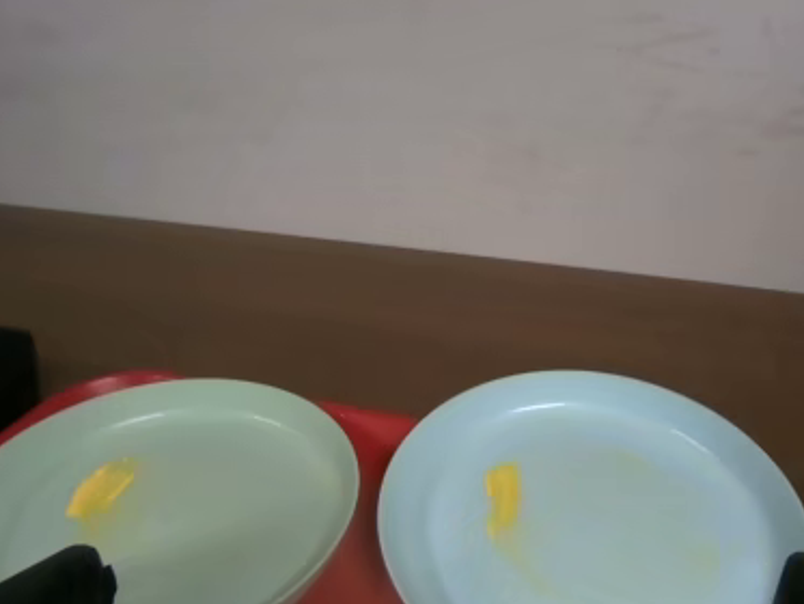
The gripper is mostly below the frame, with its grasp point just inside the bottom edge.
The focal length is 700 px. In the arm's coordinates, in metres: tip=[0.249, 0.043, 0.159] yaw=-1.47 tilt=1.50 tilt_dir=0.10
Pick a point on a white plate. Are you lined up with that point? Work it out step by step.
White plate: pixel (220, 533)
Where the gripper would land if it went straight down: below the picture
Gap right in the picture ≈ -0.101 m
Gap up in the picture ≈ 0.175 m
Picture right, in the arm's axes = (cos(yaw), sin(yaw)) = (cos(-1.47), sin(-1.47)) = (0.101, -0.995)
Picture up, in the arm's axes = (-sin(yaw), cos(yaw)) = (0.995, 0.101)
Move = gap right × picture right + gap up × picture up = -0.101 × (0.101, -0.995) + 0.175 × (0.995, 0.101) = (0.164, 0.118) m
New position = tip + move = (0.249, 0.043) + (0.164, 0.118) = (0.413, 0.161) m
Length of the move = √(0.164² + 0.118²) = 0.202 m
Lined up (within 0.02 m)? 0.202 ≥ 0.02, so no
